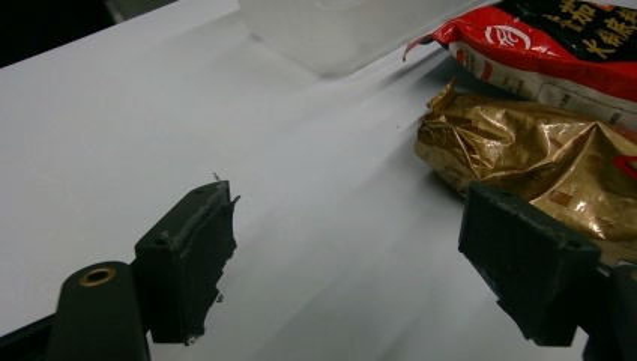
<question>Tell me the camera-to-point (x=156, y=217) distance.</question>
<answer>0.170 metres</answer>
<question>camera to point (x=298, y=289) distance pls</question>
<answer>0.139 metres</answer>
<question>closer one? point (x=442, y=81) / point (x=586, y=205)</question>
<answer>point (x=586, y=205)</answer>
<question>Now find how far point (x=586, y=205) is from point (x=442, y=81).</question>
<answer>0.131 metres</answer>
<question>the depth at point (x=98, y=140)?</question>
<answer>0.217 metres</answer>
